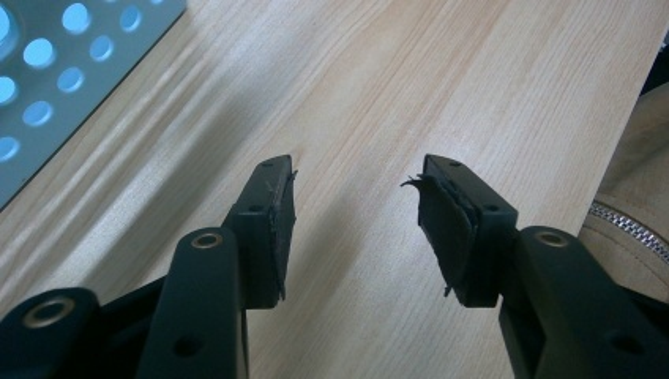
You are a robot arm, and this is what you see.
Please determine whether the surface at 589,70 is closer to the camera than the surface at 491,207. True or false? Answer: false
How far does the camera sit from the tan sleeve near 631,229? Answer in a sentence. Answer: It's 6.9 inches away.
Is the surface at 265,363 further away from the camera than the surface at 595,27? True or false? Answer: false
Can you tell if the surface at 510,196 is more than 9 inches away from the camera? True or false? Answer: false
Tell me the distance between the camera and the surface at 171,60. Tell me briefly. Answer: Maybe 5.7 inches.
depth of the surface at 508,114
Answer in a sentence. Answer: I'd say 6.4 inches.
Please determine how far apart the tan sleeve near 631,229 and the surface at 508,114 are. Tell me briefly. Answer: 3.5 inches or so.
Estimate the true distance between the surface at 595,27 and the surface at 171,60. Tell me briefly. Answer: approx 8.4 inches
